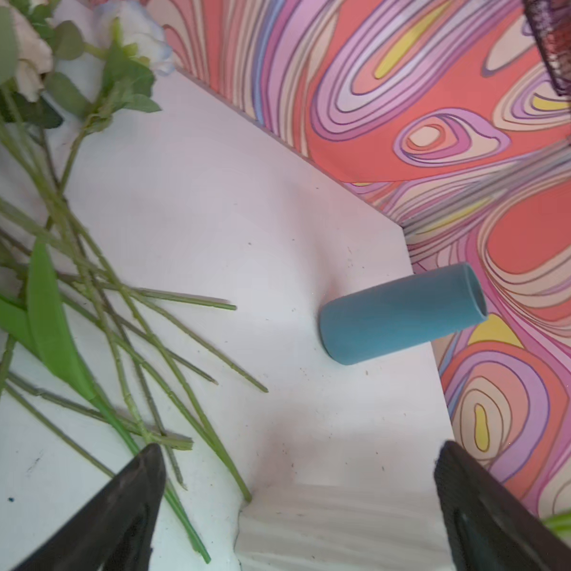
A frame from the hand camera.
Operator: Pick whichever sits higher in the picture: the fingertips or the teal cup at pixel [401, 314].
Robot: The teal cup at pixel [401, 314].
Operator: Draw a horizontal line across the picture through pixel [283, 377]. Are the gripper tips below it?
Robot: Yes.
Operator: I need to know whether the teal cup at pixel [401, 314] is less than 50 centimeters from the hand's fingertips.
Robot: Yes.
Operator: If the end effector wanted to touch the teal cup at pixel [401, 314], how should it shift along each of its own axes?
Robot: Right 13.0 centimeters / down 13.2 centimeters / forward 28.4 centimeters.
